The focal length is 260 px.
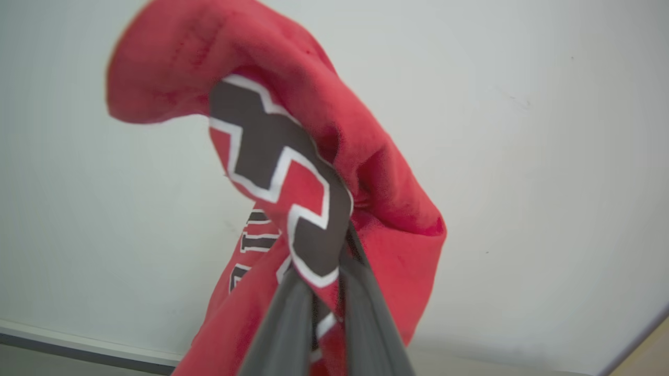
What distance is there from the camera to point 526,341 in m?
0.610

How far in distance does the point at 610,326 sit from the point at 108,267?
3.884 feet

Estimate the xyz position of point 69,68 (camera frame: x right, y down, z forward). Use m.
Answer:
(-0.373, -0.198, 0.336)

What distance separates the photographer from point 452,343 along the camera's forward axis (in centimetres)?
59.0

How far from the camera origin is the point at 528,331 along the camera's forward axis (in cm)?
59.6

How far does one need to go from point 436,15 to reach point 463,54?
6.8 cm

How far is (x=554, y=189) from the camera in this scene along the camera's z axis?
18.31 inches

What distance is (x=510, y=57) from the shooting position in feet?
1.237

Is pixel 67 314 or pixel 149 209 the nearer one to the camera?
pixel 149 209

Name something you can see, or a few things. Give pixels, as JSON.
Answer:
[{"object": "red jersey", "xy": [387, 177]}]

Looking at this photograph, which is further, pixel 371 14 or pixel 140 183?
pixel 140 183

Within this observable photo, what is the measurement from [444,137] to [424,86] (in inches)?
3.42

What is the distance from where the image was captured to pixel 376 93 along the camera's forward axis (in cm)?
38.4

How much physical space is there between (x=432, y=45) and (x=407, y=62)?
0.137ft

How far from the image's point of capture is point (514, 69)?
1.260ft

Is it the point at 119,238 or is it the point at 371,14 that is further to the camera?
the point at 119,238

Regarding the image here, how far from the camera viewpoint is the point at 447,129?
41.1 cm

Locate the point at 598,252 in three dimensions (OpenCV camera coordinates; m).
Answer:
(0.582, 0.098, 0.528)
